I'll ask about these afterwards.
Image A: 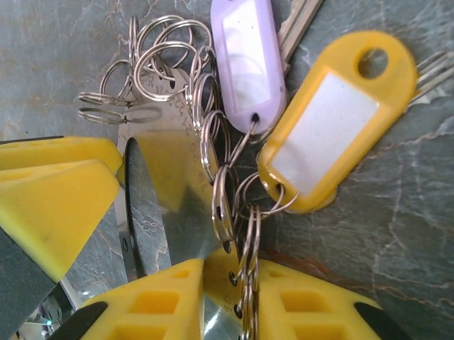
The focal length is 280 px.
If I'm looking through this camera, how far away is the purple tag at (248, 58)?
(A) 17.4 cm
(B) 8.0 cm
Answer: B
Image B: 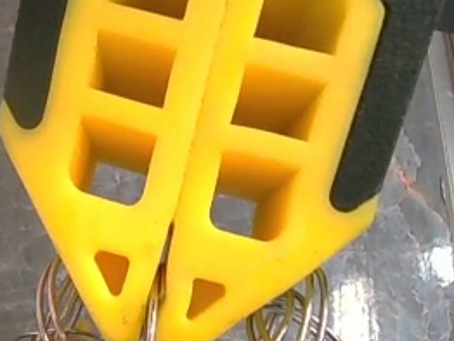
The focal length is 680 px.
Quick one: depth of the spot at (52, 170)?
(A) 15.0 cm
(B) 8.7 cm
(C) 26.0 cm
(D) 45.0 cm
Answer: B
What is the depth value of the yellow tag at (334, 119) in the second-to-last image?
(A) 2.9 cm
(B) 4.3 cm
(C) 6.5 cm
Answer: C
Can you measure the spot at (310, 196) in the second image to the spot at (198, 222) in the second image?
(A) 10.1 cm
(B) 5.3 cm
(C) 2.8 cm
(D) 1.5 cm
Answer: D
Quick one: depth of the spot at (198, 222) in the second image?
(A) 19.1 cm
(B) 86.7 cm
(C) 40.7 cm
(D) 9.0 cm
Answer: D
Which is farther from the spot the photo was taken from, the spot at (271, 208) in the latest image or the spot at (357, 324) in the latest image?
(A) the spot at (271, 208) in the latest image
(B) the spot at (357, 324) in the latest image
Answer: B
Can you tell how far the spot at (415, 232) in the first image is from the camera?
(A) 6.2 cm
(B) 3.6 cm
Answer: A
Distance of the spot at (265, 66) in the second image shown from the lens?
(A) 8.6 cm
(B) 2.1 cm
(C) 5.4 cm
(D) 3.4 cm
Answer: A
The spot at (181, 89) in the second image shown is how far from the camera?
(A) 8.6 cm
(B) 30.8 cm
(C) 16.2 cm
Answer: A
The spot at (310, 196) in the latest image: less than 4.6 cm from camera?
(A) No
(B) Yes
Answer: A
